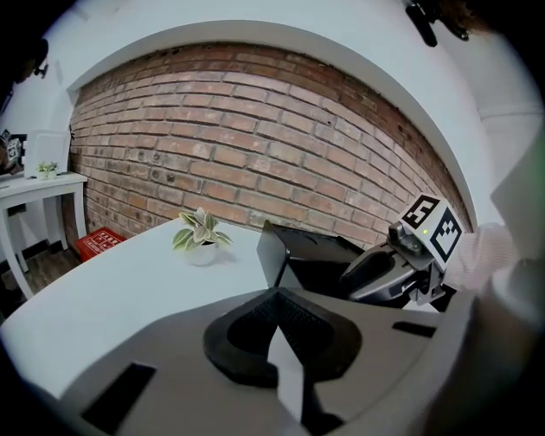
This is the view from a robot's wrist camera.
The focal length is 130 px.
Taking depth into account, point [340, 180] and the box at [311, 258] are 34.6 centimetres apart.
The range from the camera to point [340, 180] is 41.9 centimetres.
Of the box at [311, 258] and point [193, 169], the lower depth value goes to the box at [311, 258].
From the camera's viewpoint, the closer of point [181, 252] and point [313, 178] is point [181, 252].
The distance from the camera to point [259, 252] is 29.0 centimetres.
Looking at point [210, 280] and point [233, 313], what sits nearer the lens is point [233, 313].
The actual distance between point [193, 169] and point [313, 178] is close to 40.3 centimetres.
